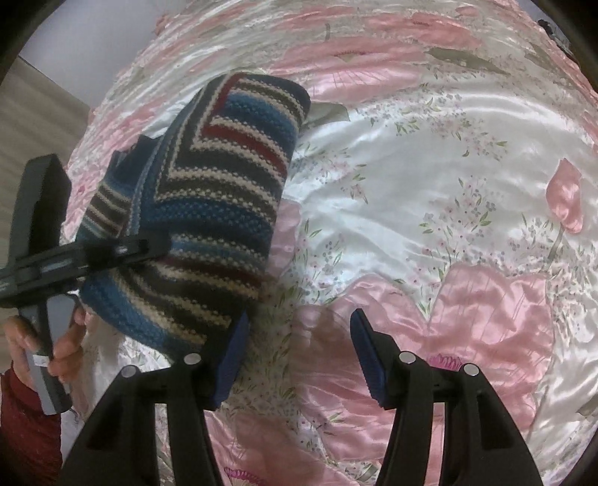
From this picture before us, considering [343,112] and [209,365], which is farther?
[343,112]

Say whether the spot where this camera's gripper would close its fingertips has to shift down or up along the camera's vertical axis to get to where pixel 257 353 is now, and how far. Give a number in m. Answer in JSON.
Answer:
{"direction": "down", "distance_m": 0.043}

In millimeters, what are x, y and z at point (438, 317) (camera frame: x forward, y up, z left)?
(137, -44, -98)

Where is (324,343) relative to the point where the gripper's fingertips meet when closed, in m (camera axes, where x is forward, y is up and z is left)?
(0.031, -0.028, -0.018)

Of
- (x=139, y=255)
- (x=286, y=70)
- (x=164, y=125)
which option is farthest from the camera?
(x=164, y=125)

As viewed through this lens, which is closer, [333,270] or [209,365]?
[209,365]

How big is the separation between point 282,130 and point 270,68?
19.6cm

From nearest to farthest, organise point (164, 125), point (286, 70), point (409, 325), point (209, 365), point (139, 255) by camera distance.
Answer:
point (209, 365)
point (139, 255)
point (409, 325)
point (286, 70)
point (164, 125)

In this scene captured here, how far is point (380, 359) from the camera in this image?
77mm

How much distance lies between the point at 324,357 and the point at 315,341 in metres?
0.015

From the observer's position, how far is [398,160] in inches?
6.82

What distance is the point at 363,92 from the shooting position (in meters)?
0.199

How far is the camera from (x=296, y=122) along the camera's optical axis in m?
0.188

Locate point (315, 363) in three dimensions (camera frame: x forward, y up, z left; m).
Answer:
(0.157, -0.079, -0.012)

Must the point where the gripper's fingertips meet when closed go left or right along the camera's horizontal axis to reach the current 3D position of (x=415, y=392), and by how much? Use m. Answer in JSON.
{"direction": "right", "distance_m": 0.036}

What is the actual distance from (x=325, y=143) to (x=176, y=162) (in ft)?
0.449

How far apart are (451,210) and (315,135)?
0.147m

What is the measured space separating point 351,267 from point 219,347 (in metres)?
0.116

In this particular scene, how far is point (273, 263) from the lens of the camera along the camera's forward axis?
194 millimetres

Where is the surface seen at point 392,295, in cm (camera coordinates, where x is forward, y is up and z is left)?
(15.5, -2.9, -6.8)

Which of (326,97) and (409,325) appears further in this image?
(326,97)

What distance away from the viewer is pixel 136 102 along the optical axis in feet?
1.240

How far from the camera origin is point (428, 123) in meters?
0.167

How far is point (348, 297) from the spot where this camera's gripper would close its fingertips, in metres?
0.051

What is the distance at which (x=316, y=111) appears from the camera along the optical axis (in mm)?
214

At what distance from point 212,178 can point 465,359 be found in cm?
21.3

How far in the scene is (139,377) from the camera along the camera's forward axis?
6.1 centimetres
